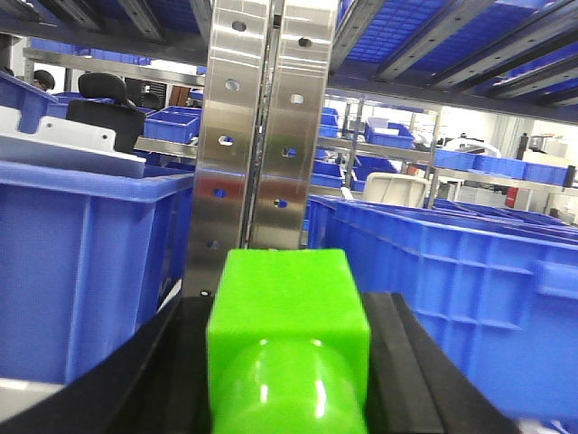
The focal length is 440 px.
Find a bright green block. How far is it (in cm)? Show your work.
Location: (287, 332)
Edge pixels: (208, 341), (368, 341)
Size in the image = 368 − 208 = 160 px
True size ≈ 2.9 cm
Depth = focal length × true size / size in the image = 440 × 2.9 / 160 = 8.0 cm
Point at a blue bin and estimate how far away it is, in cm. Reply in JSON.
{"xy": [93, 250], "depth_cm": 30.5}
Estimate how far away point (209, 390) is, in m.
0.081
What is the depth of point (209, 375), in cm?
8.2
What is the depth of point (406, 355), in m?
0.083
